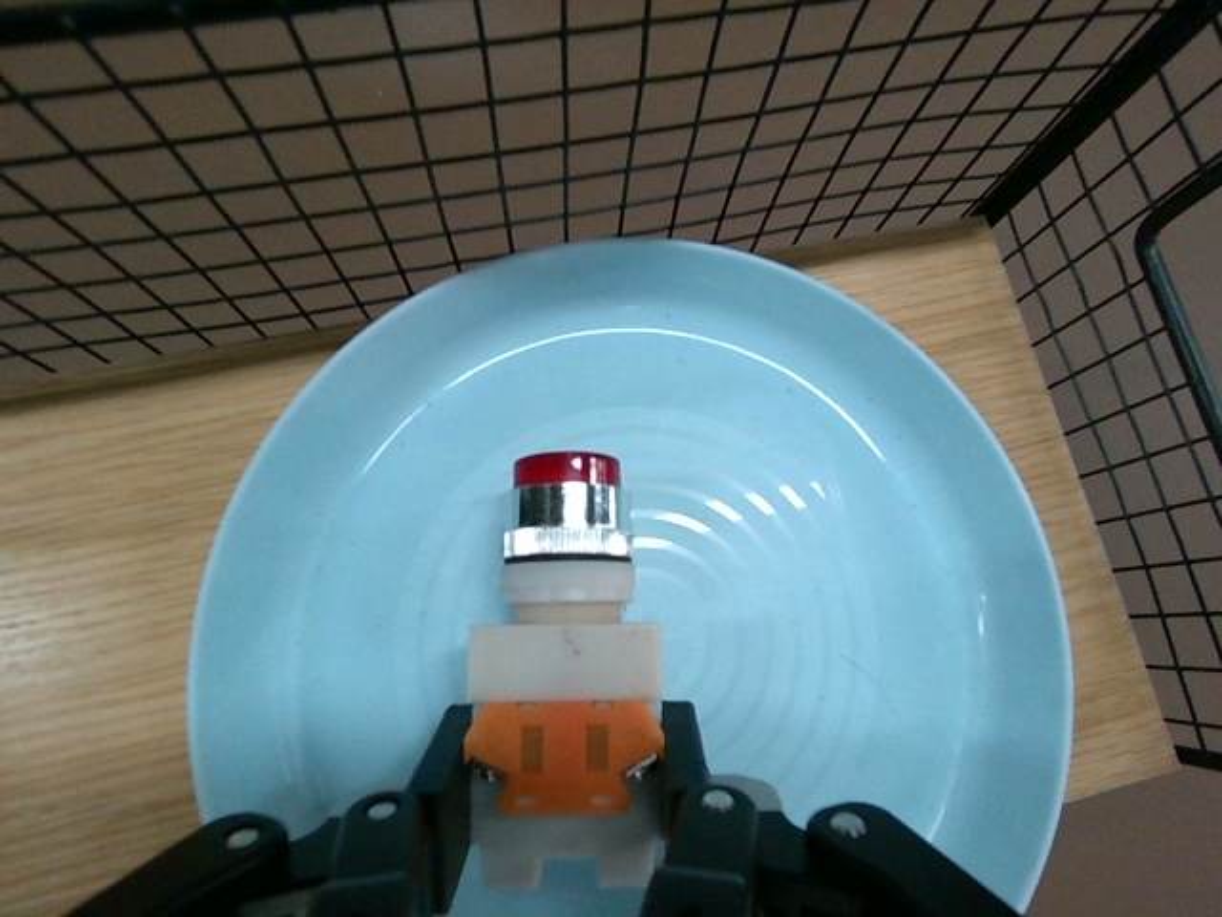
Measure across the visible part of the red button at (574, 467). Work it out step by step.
True size: about 2.3 cm
Endpoints: (514, 469), (619, 467)
Size in the image = sqrt((619 - 514)^2 + (469 - 467)^2) = 105 px
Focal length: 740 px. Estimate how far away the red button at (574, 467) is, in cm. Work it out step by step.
Depth = focal length * true size / size in the image = 740 * 2.3 / 105 = 16.2 cm
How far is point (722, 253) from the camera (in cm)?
18.9
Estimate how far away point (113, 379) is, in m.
0.20
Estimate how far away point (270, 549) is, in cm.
17.1
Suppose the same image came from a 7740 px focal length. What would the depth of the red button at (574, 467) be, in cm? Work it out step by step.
Depth = focal length * true size / size in the image = 7740 * 2.3 / 105 = 169.5 cm
